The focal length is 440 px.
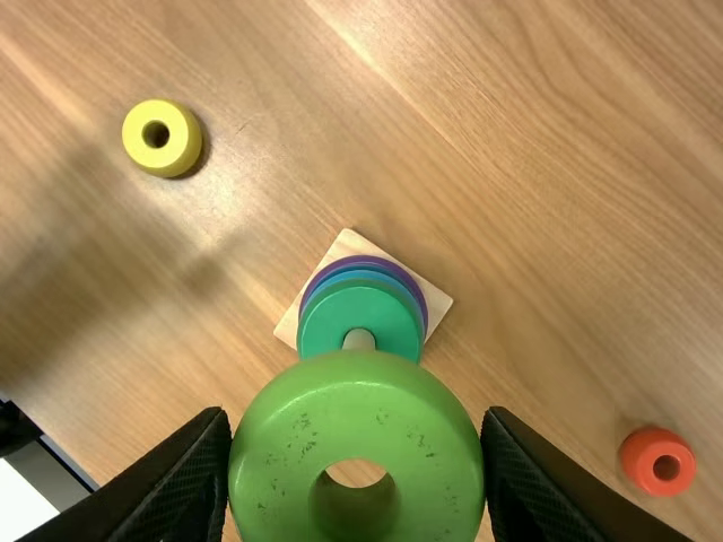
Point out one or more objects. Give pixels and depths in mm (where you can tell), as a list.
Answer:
- light green ring [272,464]
- peg [358,338]: 201 mm

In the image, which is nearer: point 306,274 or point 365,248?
point 365,248

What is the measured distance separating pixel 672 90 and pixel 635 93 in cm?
2.4

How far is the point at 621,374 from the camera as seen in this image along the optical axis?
11.67 inches

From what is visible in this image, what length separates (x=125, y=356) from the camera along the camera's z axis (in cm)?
30.4

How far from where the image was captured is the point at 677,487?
0.280m

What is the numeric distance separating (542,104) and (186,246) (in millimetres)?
255

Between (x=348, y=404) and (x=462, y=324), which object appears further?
(x=462, y=324)

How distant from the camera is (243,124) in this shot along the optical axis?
292 millimetres

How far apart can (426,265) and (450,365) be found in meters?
0.070

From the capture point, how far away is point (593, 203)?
11.37 inches

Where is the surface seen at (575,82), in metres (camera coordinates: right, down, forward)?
(0.145, -0.124, 0.284)

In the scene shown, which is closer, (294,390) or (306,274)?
(294,390)

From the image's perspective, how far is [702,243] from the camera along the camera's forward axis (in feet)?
0.947

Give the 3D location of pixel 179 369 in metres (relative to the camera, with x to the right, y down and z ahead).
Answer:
(-0.122, 0.067, 0.304)

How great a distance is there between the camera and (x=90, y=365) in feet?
1.000

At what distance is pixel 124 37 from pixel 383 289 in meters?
0.248

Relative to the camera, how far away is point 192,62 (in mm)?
290
